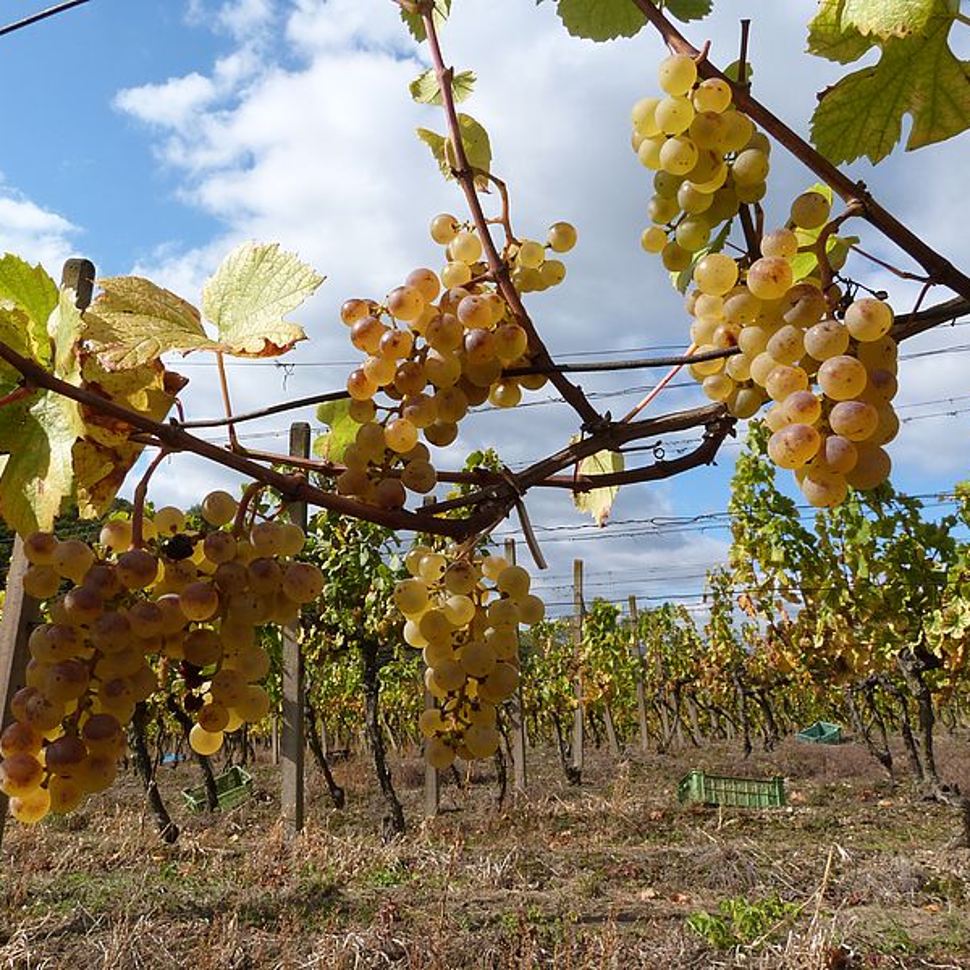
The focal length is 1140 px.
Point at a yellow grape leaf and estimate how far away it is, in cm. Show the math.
Location: (141, 324)
Edges: (84, 319), (222, 348)
Apparent size = √((222 − 84)² + (348 − 319)²) = 141 px
Real size ≈ 7.2 cm
Distance from the camera = focal length × real size / apparent size = 1140 × 7.2 / 141 = 58.2 cm
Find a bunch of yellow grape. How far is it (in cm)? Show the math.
Location: (768, 295)
Edges: (658, 68), (865, 489)
Apparent size = √((865 − 658)² + (489 − 68)²) = 469 px
Real size ≈ 21.4 cm
Distance from the camera = focal length × real size / apparent size = 1140 × 21.4 / 469 = 52.0 cm
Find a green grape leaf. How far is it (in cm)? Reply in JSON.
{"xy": [904, 94], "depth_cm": 59.2}
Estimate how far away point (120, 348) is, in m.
0.564
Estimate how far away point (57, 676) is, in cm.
56.0
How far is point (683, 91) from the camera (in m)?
0.525
